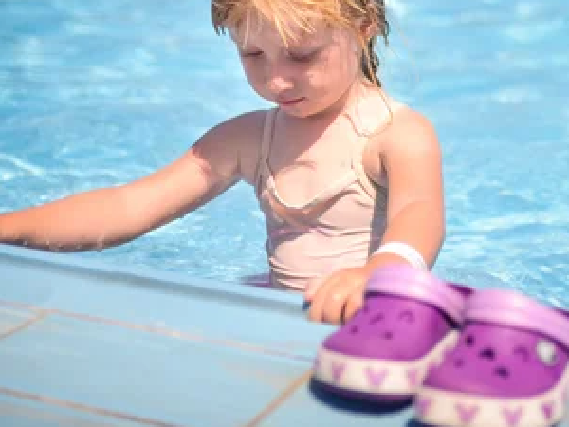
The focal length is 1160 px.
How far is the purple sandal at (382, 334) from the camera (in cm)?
146.2
